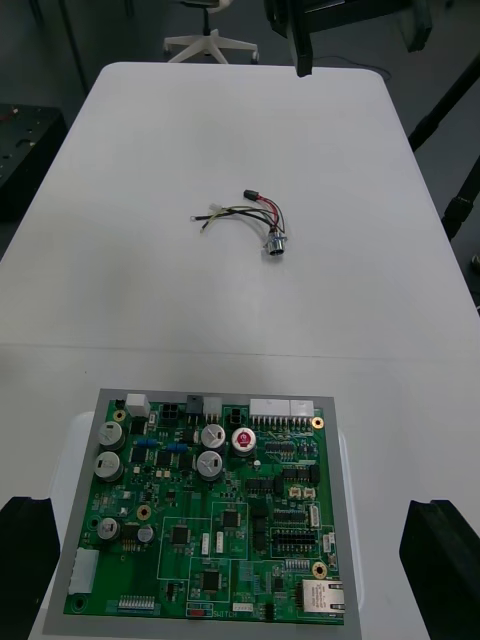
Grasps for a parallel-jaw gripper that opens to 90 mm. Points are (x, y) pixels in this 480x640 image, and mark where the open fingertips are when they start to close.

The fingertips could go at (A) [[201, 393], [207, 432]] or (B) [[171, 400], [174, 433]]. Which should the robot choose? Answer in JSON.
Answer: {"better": "B", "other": "misses"}

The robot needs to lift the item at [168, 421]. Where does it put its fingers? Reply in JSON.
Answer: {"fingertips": [[169, 437], [171, 396]]}

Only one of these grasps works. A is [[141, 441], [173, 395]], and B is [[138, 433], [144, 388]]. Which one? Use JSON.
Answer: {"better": "B", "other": "slips"}

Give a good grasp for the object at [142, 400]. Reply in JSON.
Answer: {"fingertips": [[137, 429], [142, 391]]}

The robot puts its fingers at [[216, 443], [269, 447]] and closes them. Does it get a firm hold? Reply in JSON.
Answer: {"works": false, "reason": "blocked"}

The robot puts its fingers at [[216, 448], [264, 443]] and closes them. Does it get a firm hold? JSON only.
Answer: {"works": false, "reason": "blocked"}

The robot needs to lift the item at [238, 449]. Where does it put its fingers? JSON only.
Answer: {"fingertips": [[240, 469], [243, 422]]}

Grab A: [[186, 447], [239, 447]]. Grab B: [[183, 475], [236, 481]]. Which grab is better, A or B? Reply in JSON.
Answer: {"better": "B", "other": "blocked"}

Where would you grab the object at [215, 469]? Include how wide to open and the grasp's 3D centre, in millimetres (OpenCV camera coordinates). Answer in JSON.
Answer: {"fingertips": [[207, 422], [217, 490]], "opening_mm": 51, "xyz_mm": [-17, 99, 291]}

